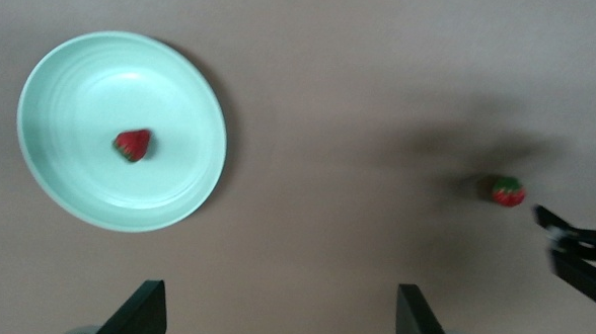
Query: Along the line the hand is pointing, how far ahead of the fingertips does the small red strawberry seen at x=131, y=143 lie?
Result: roughly 21.9 cm
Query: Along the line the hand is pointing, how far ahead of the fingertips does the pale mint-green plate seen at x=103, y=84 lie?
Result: roughly 23.4 cm
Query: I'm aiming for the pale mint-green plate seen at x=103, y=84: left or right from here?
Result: left
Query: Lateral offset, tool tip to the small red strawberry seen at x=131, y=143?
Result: left by 15.9 cm
